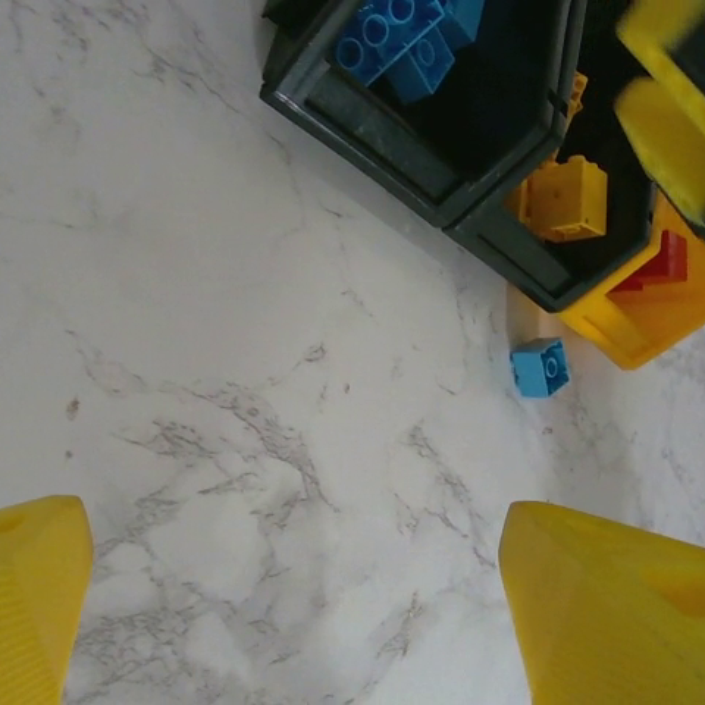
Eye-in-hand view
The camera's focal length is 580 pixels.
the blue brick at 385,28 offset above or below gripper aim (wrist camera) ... Up by 0.072 m.
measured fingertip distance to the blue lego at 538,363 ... 0.312 m.
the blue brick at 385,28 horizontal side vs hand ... Right.
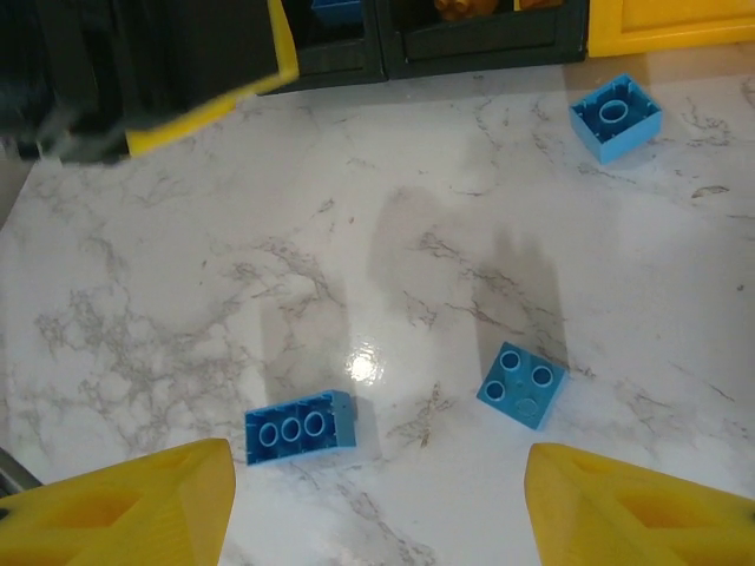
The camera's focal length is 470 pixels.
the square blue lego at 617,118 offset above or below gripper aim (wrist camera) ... Up by 0.052 m.
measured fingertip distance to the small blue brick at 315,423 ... 0.179 m.
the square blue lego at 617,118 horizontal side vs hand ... Right.
